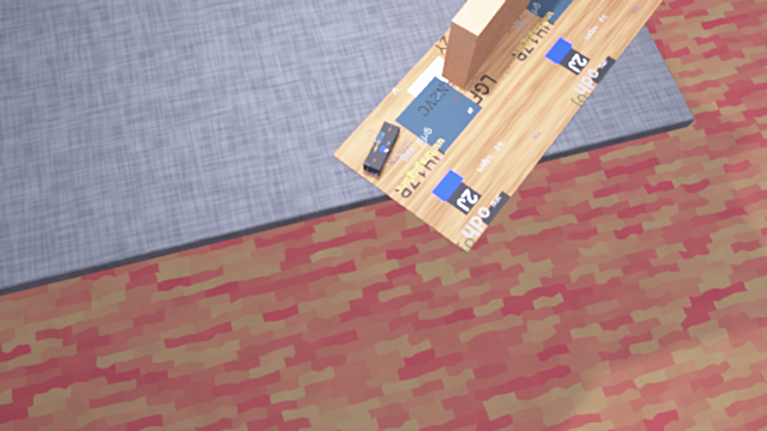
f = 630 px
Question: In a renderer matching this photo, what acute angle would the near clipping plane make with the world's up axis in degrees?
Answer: 68

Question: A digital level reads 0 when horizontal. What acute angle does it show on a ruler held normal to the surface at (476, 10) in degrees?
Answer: 90

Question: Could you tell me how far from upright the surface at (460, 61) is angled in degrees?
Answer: 0

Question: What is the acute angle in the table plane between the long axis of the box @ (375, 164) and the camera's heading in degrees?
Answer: 18

